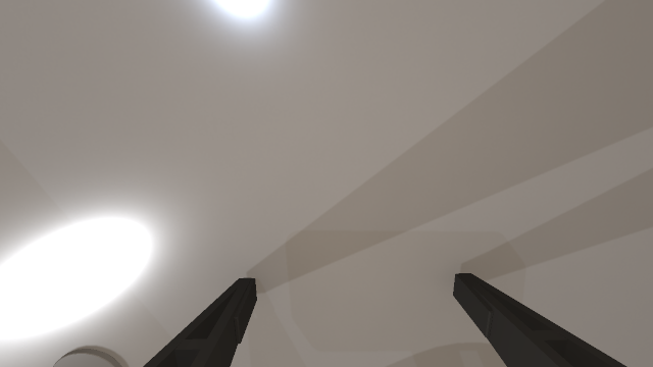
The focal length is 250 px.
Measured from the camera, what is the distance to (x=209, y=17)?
6.7 centimetres

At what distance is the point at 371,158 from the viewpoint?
0.249 feet

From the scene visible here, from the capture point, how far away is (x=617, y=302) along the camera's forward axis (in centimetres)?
8.9

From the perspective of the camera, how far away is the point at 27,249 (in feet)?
0.257

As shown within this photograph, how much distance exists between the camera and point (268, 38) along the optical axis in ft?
0.224

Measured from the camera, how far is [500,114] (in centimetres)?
7.5

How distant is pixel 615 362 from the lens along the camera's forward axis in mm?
48

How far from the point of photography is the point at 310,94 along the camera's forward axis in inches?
2.82
